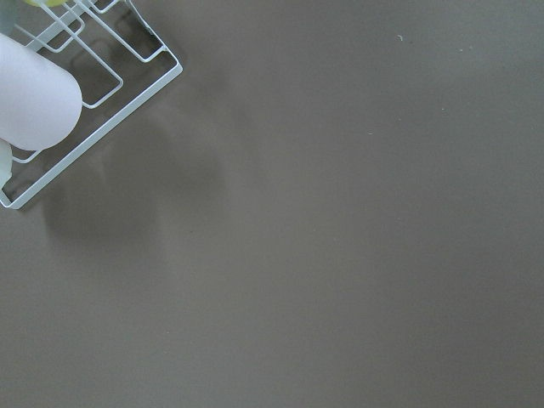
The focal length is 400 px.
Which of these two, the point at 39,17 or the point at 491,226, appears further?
the point at 39,17

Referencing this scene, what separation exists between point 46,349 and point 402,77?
17.39 inches

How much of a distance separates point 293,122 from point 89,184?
0.217 metres

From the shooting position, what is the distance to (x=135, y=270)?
1.275 ft

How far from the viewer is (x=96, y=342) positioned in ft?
1.255

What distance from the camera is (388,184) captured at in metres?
0.381

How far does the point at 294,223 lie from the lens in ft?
1.258

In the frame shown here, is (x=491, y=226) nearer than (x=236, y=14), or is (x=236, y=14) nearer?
(x=491, y=226)

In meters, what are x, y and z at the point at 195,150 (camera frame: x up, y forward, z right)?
(0.057, 0.400, -0.077)

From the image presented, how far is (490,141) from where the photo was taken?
0.379 metres

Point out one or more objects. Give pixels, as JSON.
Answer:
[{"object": "wire cup rack", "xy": [93, 85]}]

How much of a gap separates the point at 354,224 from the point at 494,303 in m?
0.145

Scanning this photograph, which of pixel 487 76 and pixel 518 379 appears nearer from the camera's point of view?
pixel 518 379

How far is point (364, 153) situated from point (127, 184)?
0.239m

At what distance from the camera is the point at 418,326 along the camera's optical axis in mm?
363

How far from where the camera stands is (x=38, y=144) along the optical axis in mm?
312

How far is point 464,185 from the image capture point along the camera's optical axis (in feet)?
1.233

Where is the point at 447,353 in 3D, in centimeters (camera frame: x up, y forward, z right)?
(-13.3, 35.8, 15.9)
